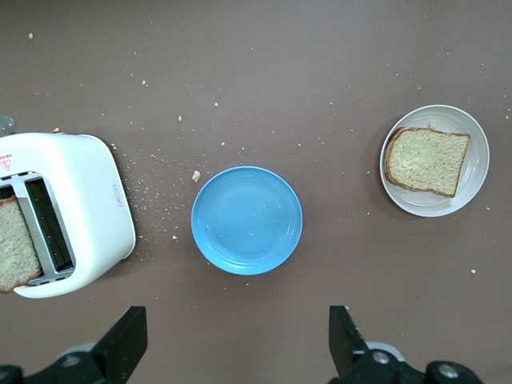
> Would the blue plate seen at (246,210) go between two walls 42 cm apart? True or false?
True
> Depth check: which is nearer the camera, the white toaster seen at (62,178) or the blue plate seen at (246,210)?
white toaster
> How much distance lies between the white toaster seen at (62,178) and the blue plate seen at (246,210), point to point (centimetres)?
28.9
